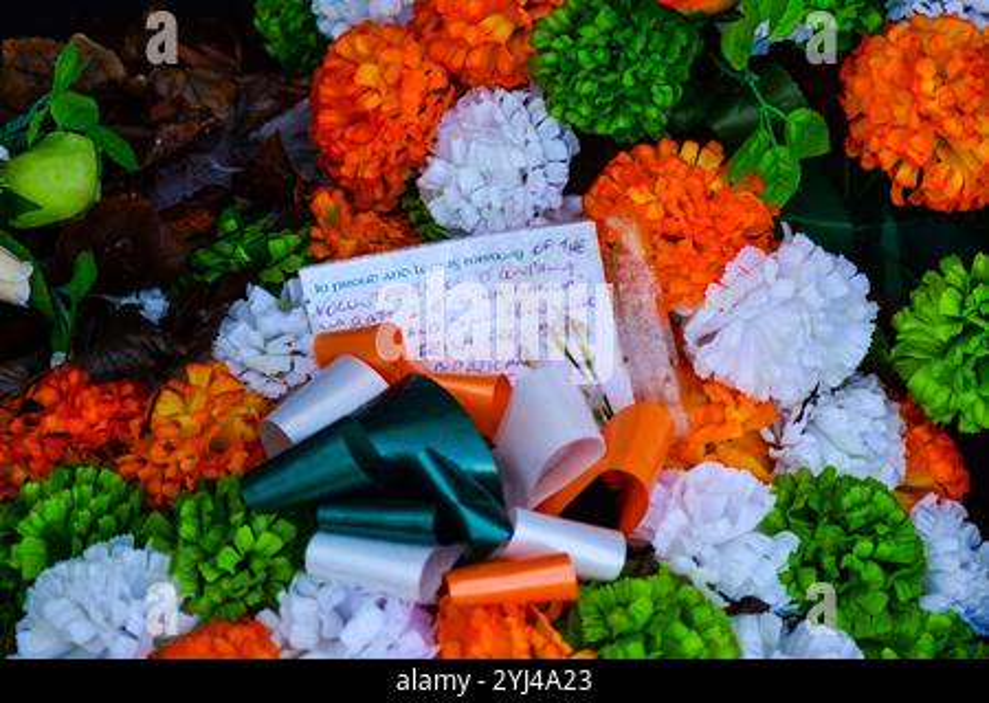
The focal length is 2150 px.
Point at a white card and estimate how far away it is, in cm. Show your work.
Position in the image: (486, 302)
Opposite edges: (302, 280), (614, 324)
Span in the image = sqrt((614 - 302)^2 + (324 - 280)^2) = 315 px
Actual span ≈ 10.2 cm
Depth = focal length * actual span / span in the image = 2150 * 10.2 / 315 = 69.6 cm
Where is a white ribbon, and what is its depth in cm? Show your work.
Position in the image: (381, 565)
Opposite edges: (306, 554), (449, 570)
Span in the image = sqrt((449 - 306)^2 + (570 - 554)^2) = 144 px
Actual span ≈ 4.2 cm
Depth = focal length * actual span / span in the image = 2150 * 4.2 / 144 = 62.7 cm
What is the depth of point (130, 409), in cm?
68.2
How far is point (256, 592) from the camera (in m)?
0.622
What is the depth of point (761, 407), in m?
0.679
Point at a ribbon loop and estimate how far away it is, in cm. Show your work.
Position in the image: (394, 464)
Opposite edges: (249, 473), (495, 469)
Span in the image = sqrt((495 - 249)^2 + (473 - 469)^2) = 246 px
Actual span ≈ 7.3 cm
Depth = focal length * actual span / span in the image = 2150 * 7.3 / 246 = 63.8 cm
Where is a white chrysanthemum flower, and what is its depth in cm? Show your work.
Position in the image: (783, 324)
Opposite edges: (689, 352), (867, 297)
Span in the image = sqrt((867 - 689)^2 + (352 - 297)^2) = 186 px
Actual span ≈ 5.9 cm
Depth = focal length * actual span / span in the image = 2150 * 5.9 / 186 = 68.2 cm
